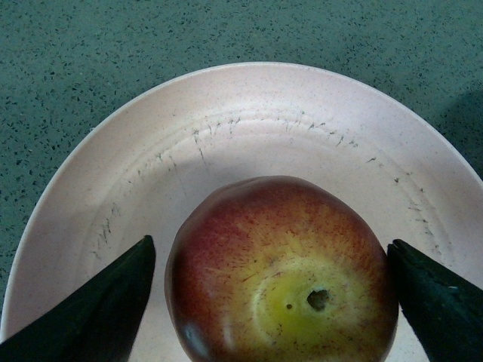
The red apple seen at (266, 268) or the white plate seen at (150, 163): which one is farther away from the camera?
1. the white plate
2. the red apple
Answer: 1. the white plate
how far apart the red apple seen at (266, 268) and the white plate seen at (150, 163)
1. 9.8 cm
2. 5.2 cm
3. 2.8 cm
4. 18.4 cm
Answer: 1. 9.8 cm
